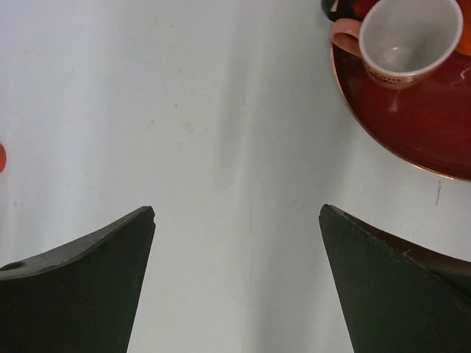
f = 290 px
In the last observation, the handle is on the right.
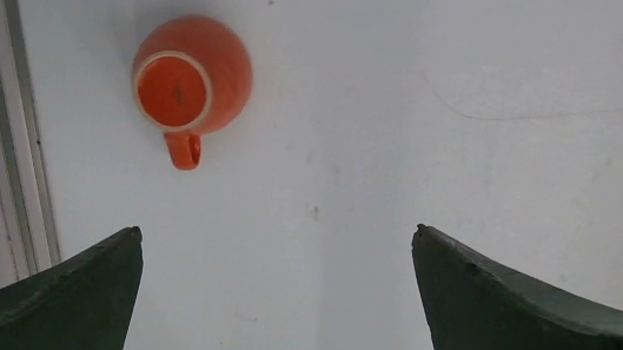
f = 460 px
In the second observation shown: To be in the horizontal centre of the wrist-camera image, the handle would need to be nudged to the right.
